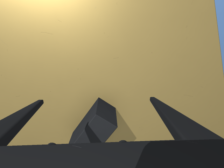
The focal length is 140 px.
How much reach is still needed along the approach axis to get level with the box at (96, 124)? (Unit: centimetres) approx. 4.0 centimetres
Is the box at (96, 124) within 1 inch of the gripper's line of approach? no
